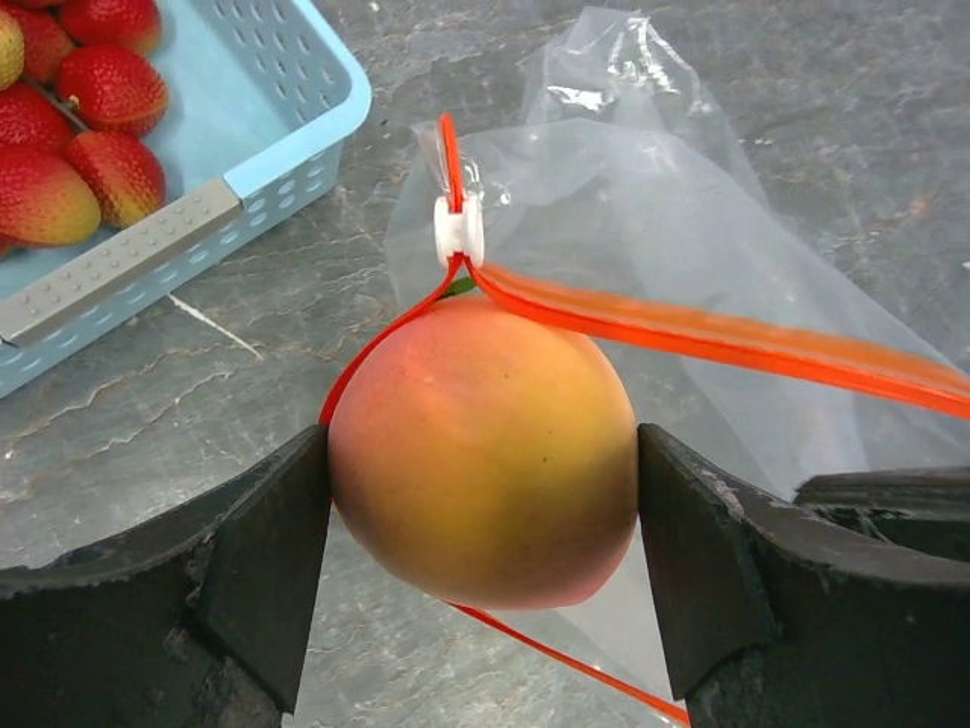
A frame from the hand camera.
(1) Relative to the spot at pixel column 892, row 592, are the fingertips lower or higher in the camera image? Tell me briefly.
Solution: The fingertips are higher in the camera image.
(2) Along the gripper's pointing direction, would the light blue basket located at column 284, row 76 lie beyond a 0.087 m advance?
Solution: Yes.
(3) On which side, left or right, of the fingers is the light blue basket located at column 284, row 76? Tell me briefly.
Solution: I'd say left.
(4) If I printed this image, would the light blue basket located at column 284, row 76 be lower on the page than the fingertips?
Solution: No.
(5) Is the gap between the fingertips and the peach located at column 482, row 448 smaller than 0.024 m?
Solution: No.
